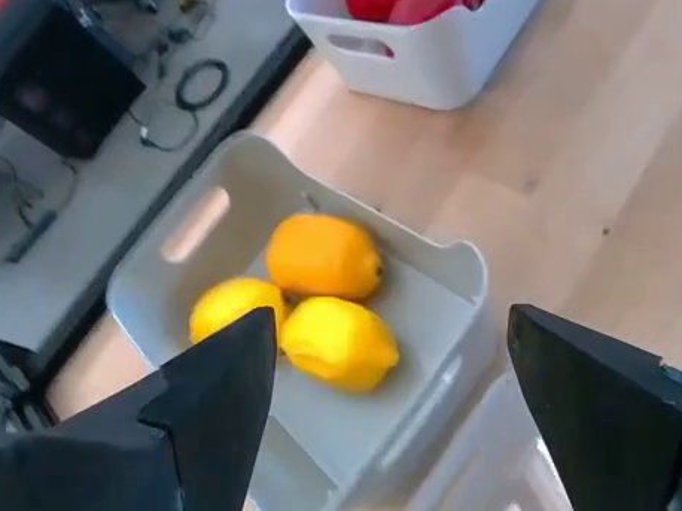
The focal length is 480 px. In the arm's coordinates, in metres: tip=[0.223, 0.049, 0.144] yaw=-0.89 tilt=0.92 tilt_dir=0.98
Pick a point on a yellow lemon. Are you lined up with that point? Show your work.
Yellow lemon: pixel (337, 340)
Spot straight below the gripper: (483, 434)
Error right in the picture: about -0.064 m
Error up in the picture: about 0.045 m
Picture right, in the arm's axes = (cos(yaw), sin(yaw)) = (cos(-0.89), sin(-0.89)) = (0.629, -0.777)
Picture up, in the arm's axes = (-sin(yaw), cos(yaw)) = (0.777, 0.629)
Move = error right * picture right + error up * picture up = -0.064 * (0.629, -0.777) + 0.045 * (0.777, 0.629) = (-0.005, 0.078) m
Target = tip + move = (0.223, 0.049) + (-0.005, 0.078) = (0.218, 0.127) m
Length of the move = sqrt((-0.005)^2 + 0.078^2) = 0.078 m
Lined up (within 0.02 m)? 0.078 >= 0.02, so no
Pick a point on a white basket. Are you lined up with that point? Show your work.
White basket: pixel (434, 73)
Spot straight below the gripper: (483, 434)
Error right in the picture: about 0.006 m (measured parallel to the ground, though from here the point appears left of the landing spot)
Error up in the picture: about 0.214 m
Picture right, in the arm's axes = (cos(yaw), sin(yaw)) = (cos(-0.89), sin(-0.89)) = (0.629, -0.777)
Picture up, in the arm's axes = (-sin(yaw), cos(yaw)) = (0.777, 0.629)
Move = error right * picture right + error up * picture up = 0.006 * (0.629, -0.777) + 0.214 * (0.777, 0.629) = (0.170, 0.130) m
Target = tip + move = (0.223, 0.049) + (0.170, 0.130) = (0.393, 0.179) m
Length of the move = sqrt(0.170^2 + 0.130^2) = 0.214 m
Lined up (within 0.02 m)? 0.214 >= 0.02, so no
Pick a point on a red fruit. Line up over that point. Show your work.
Red fruit: pixel (407, 11)
Spot straight below the gripper: (483, 434)
Error right in the picture: about -0.003 m
Error up in the picture: about 0.250 m
Picture right, in the arm's axes = (cos(yaw), sin(yaw)) = (cos(-0.89), sin(-0.89)) = (0.629, -0.777)
Picture up, in the arm's axes = (-sin(yaw), cos(yaw)) = (0.777, 0.629)
Move = error right * picture right + error up * picture up = -0.003 * (0.629, -0.777) + 0.250 * (0.777, 0.629) = (0.192, 0.160) m
Target = tip + move = (0.223, 0.049) + (0.192, 0.160) = (0.415, 0.209) m
Length of the move = sqrt(0.192^2 + 0.160^2) = 0.250 m
Lined up before the move (within 0.02 m)? 0.250 >= 0.02, so no
